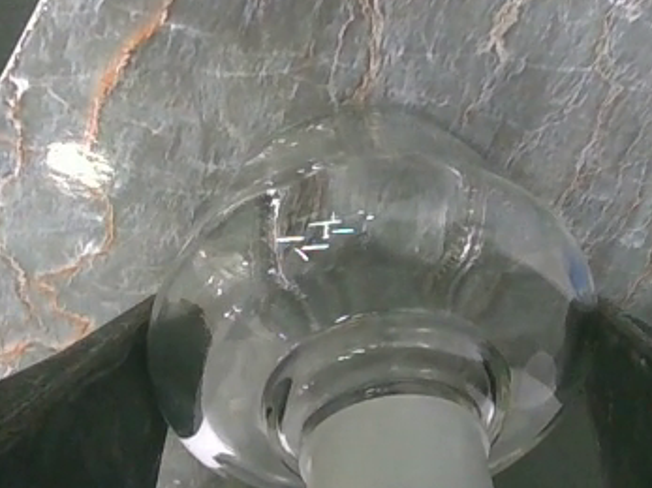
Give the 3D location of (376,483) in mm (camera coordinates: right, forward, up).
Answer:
(7, 98, -32)

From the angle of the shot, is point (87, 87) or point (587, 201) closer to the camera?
point (87, 87)

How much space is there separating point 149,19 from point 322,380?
0.075m

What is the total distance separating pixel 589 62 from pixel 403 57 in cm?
3.9

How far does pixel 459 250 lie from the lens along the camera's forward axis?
11.0 cm

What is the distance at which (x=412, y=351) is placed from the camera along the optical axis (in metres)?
0.108

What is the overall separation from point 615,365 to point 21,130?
0.120 m

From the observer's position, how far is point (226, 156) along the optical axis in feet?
0.511

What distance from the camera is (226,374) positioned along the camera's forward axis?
0.382ft

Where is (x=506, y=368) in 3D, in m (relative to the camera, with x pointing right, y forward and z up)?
(0.029, 0.118, -0.020)

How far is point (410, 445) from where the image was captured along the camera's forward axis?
10.1 centimetres

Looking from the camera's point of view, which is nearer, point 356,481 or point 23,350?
point 356,481

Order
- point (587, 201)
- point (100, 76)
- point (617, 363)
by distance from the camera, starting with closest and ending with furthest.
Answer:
1. point (617, 363)
2. point (100, 76)
3. point (587, 201)

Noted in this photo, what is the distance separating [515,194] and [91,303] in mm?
107

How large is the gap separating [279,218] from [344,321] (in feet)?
0.060

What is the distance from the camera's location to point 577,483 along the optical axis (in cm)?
16.8

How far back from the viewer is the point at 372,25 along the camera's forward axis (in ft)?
0.457

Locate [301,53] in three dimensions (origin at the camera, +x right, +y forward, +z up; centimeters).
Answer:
(-0.5, 14.2, 3.7)

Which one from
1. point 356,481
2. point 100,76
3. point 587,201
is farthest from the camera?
point 587,201

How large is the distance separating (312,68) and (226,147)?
25 millimetres

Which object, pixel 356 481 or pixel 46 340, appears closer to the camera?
pixel 356 481

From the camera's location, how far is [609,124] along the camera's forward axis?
0.511 ft

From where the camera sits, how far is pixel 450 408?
0.107m
